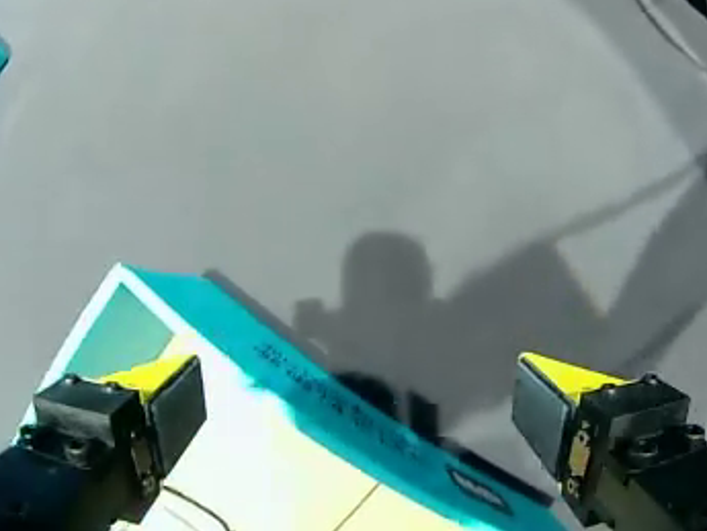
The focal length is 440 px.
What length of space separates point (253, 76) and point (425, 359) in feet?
0.95

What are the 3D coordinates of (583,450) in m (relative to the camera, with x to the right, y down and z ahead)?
(0.046, 0.040, 0.075)

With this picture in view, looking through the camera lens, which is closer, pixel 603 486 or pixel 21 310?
pixel 603 486

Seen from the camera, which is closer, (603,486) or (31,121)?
(603,486)

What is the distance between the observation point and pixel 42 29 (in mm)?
377

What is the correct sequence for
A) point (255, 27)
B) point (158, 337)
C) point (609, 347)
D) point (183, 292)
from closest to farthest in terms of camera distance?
point (183, 292), point (158, 337), point (609, 347), point (255, 27)

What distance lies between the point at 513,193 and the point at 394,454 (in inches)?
9.29

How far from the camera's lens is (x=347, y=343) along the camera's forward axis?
0.34 metres

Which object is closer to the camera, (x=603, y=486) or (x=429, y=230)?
(x=603, y=486)

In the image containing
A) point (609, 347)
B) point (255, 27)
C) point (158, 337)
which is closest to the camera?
point (158, 337)

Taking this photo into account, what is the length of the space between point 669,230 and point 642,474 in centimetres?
39.7

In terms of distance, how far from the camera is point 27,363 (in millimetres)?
343

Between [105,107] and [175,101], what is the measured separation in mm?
83

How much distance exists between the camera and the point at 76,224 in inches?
13.98

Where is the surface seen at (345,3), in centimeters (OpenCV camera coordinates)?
(-1.1, -25.6, 37.1)

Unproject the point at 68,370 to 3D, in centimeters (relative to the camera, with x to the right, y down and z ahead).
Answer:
(-16.9, 6.8, 21.3)

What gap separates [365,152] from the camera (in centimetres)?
35.7

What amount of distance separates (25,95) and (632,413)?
0.57 meters

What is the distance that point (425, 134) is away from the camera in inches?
14.07

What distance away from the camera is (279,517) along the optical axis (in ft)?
1.08

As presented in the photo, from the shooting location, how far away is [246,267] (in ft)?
1.15

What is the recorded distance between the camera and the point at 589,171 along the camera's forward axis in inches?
13.88

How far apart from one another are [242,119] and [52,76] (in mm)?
258
